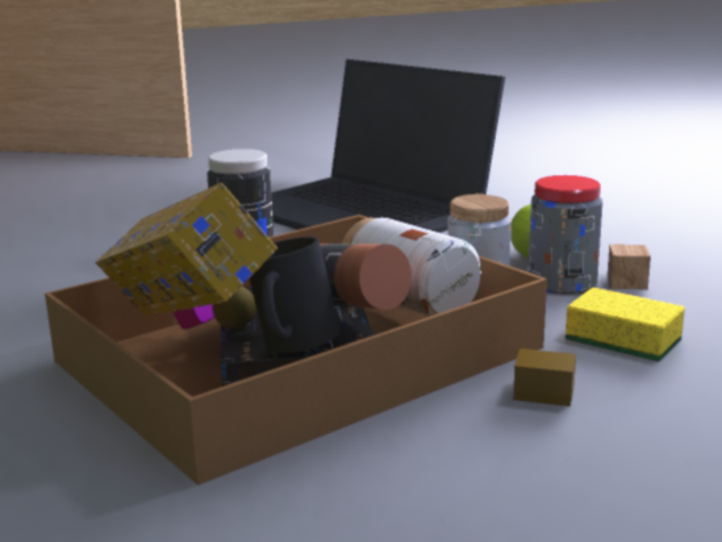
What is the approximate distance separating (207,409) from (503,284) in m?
0.386

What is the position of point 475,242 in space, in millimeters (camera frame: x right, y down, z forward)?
(123, -31, 1048)

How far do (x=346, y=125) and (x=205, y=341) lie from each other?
0.669m

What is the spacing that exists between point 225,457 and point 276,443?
0.049 meters

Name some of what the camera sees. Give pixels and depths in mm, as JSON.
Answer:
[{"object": "ball", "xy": [236, 309], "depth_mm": 915}, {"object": "sponge", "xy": [625, 324], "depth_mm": 961}, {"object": "jar", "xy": [430, 263], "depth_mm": 924}]

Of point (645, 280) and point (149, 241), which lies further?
point (645, 280)

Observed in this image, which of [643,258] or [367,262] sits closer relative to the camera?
[367,262]

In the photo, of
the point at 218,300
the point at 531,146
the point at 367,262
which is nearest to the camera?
the point at 218,300

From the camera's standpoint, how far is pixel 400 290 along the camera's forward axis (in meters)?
0.890

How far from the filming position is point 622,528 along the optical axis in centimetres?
69.7

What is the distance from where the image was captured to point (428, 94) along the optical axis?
1463 mm

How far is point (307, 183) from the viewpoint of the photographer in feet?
5.183

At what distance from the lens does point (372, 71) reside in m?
1.541

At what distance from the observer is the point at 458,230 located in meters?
1.054

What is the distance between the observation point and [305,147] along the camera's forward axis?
1882 millimetres

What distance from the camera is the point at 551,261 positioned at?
43.75 inches

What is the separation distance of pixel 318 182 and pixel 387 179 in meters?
0.125

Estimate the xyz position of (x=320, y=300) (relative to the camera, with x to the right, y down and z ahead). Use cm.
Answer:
(-3.7, 2.6, 86.2)
